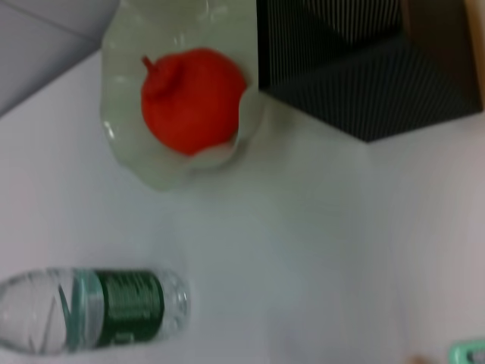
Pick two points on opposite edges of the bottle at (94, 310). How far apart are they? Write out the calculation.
Actual size ≈ 5.4 cm
Edge pixels: (94, 270), (94, 348)
Size in pixels = 348 - 270 = 78 px
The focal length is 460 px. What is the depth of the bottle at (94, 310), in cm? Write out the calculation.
Distance = focal length * actual size / size in pixels = 460 * 5.4 / 78 = 31.8 cm
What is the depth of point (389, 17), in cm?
28.6
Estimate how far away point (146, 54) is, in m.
0.426
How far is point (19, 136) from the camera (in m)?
0.668
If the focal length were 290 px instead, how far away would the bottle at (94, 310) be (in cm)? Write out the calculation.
Distance = focal length * actual size / size in pixels = 290 * 5.4 / 78 = 20.1 cm
